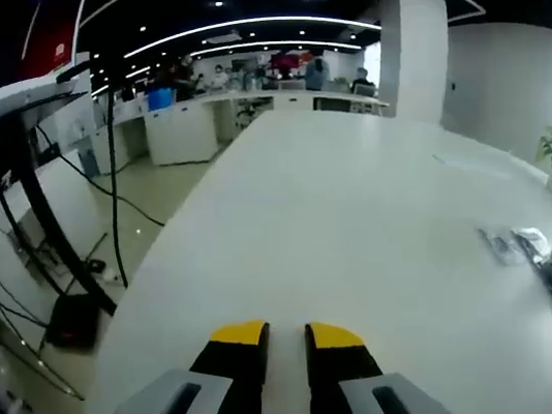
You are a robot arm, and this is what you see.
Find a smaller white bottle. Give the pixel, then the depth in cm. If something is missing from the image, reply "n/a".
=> n/a
